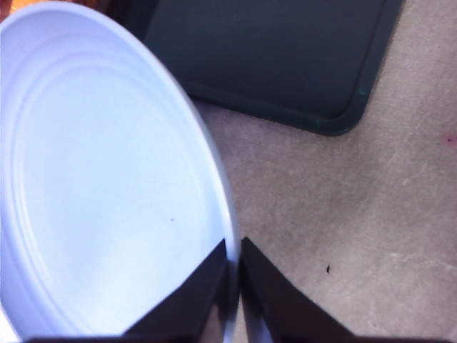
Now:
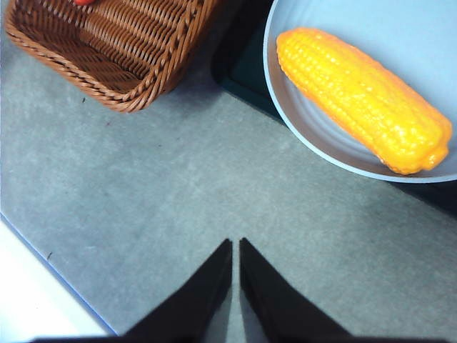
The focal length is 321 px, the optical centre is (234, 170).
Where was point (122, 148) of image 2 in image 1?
hidden
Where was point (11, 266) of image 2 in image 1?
out of view
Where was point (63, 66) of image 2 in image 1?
out of view
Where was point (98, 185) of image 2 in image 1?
hidden
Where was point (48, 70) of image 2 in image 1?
out of view
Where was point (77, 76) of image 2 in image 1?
out of view
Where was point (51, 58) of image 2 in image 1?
out of view
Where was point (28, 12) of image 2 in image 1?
out of view
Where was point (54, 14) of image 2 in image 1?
out of view
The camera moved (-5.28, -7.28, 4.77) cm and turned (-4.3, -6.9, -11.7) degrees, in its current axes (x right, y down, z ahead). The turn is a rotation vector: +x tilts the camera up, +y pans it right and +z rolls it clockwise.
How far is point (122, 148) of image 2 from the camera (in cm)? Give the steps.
Same point in image 1: hidden, so can't triangulate
Depth by eye ≈ 30.9 cm
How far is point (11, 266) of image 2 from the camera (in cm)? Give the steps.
Same point in image 1: out of view, so can't triangulate
Depth by eye ≈ 33.4 cm
